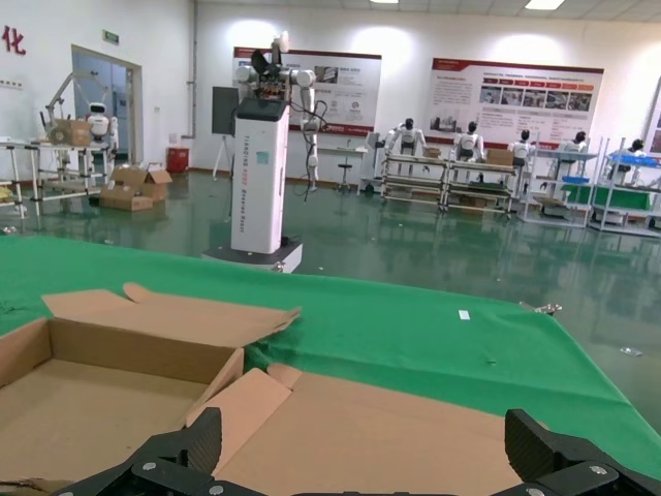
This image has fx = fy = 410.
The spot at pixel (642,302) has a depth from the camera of 316.6 centimeters.
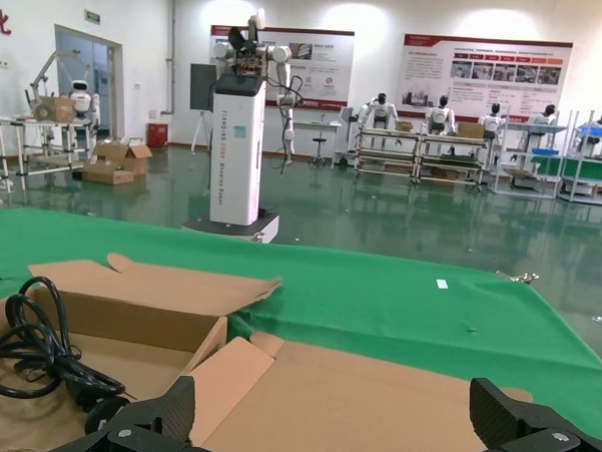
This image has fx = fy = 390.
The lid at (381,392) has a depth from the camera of 40.1 centimeters.
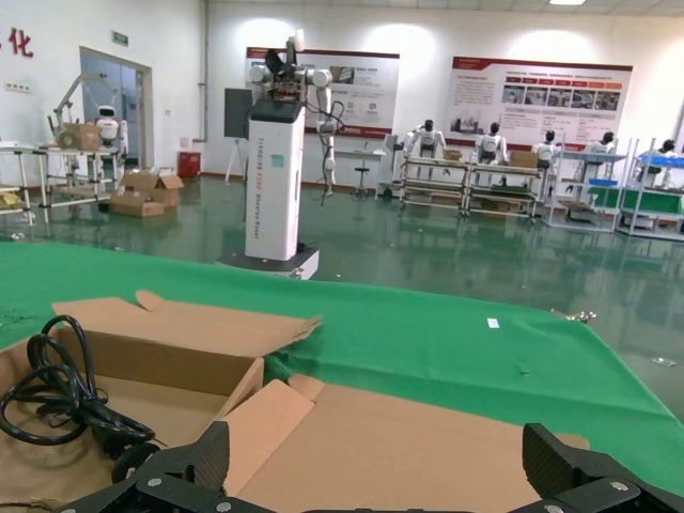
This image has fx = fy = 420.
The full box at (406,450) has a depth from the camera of 38.0 centimeters.
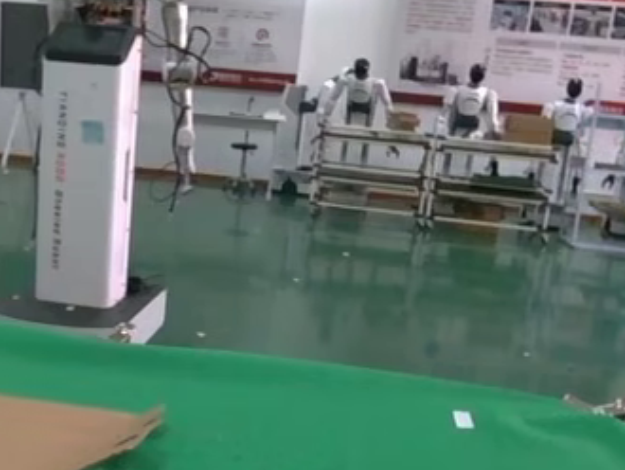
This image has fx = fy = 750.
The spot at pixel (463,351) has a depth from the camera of 344.5 centimeters.
